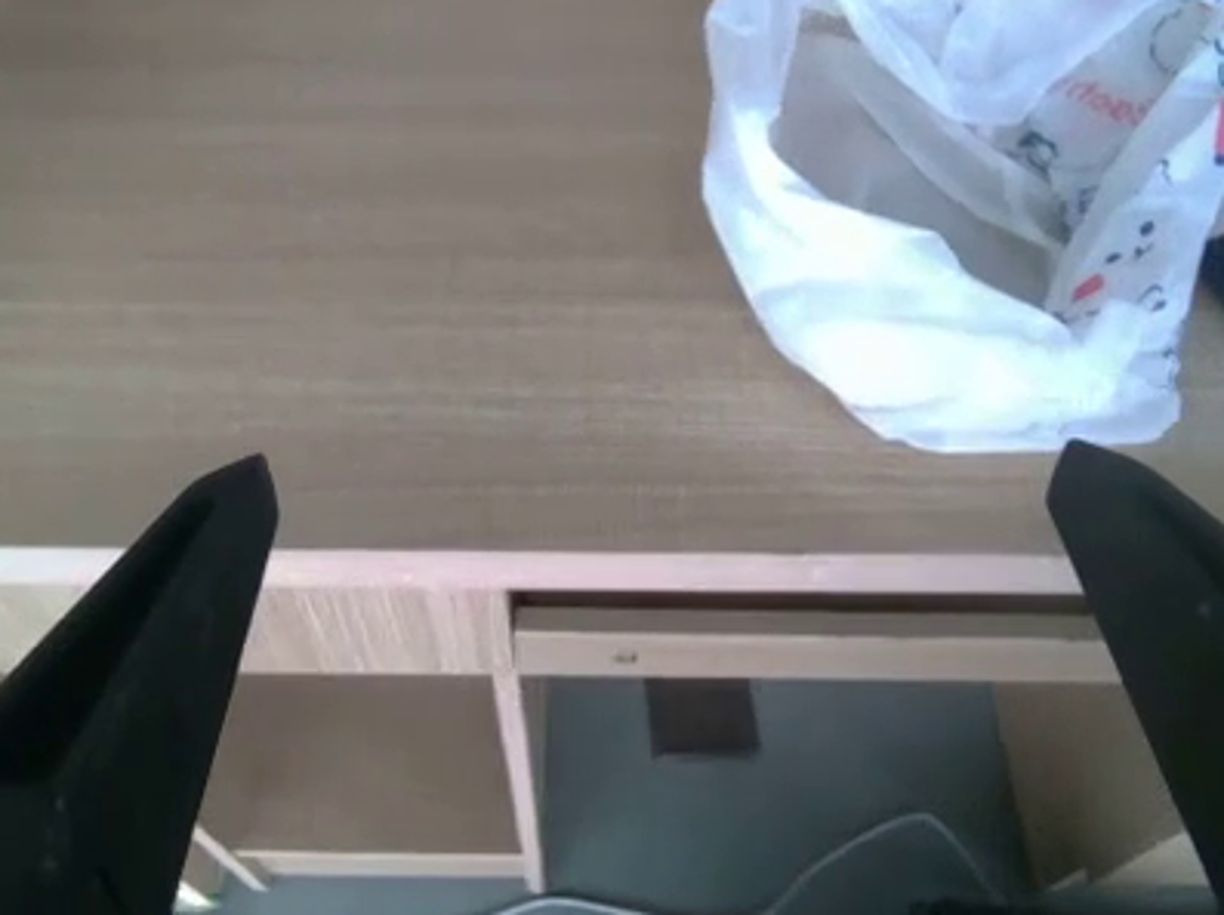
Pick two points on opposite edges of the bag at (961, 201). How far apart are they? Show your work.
Actual size ≈ 21.8 cm
Edges: (707, 201), (1219, 201)
Size in pixels = 1219 − 707 = 512 px
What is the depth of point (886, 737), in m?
1.106
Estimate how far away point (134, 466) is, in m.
0.409
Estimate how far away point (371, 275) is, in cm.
47.1
